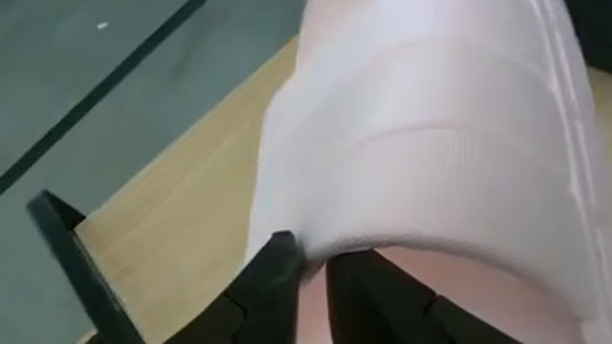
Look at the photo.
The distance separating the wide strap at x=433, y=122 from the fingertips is 1.7 inches.
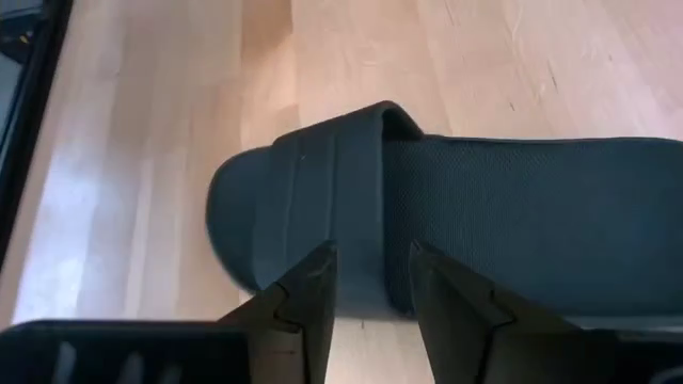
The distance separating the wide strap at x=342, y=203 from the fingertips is 1.5 inches.
